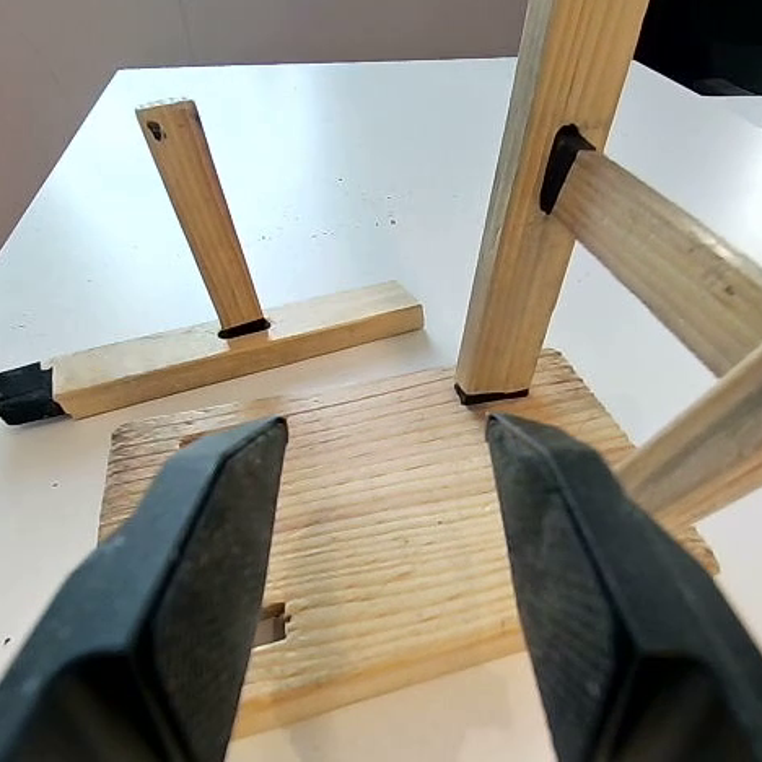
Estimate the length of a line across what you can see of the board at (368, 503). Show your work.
Physical size ~ 13.2 cm
Edge pixels: (348, 388), (400, 686)
Apparent size = sqrt((400 - 348)**2 + (686 - 388)**2) = 303 px
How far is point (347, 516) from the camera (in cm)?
19.8
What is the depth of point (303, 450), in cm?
22.2
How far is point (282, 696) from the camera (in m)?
0.156
